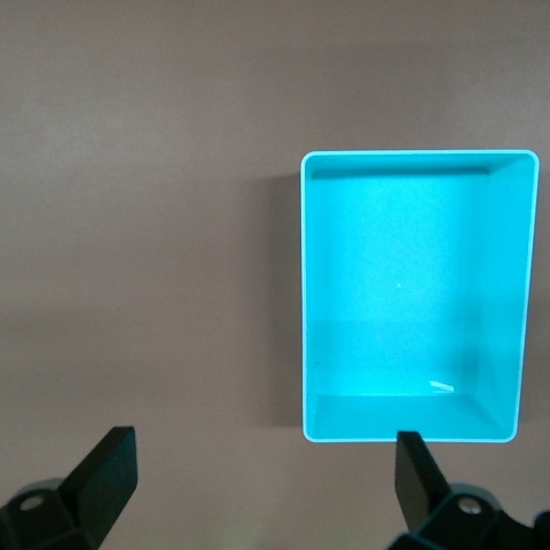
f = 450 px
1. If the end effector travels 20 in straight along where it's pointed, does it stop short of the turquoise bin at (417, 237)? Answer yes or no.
No
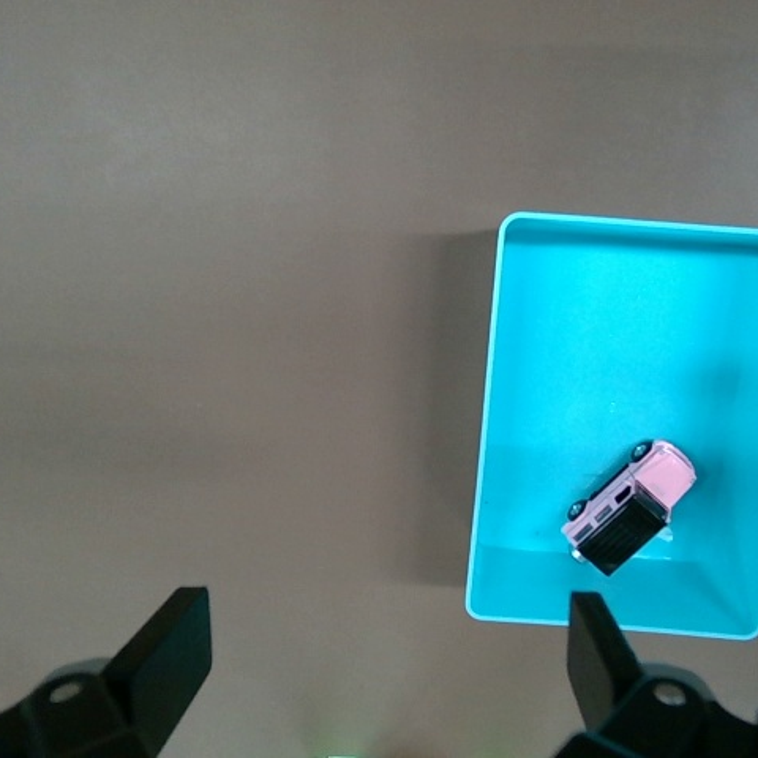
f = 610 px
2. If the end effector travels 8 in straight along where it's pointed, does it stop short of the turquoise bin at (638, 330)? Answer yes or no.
Yes
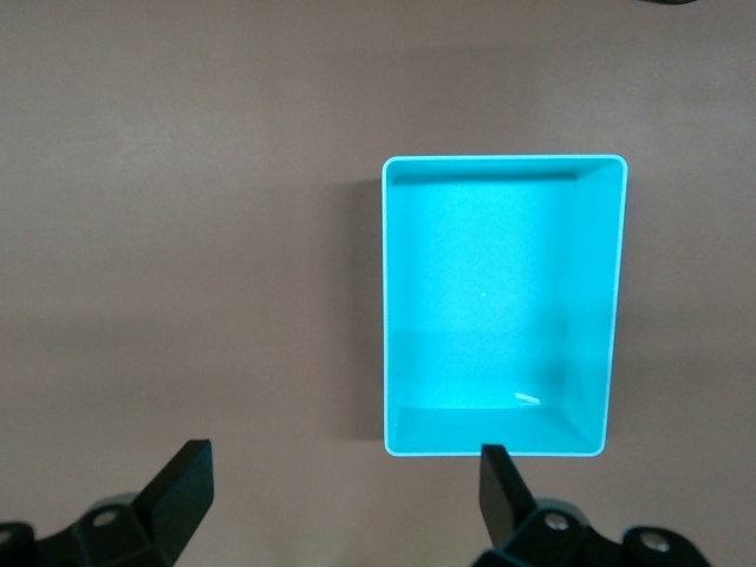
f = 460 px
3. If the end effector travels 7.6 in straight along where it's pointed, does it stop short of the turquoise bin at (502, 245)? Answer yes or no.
Yes
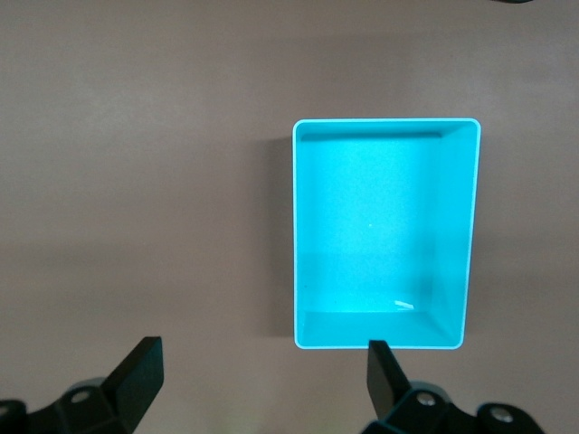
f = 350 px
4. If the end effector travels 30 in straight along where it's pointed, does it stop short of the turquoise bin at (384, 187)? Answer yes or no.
No
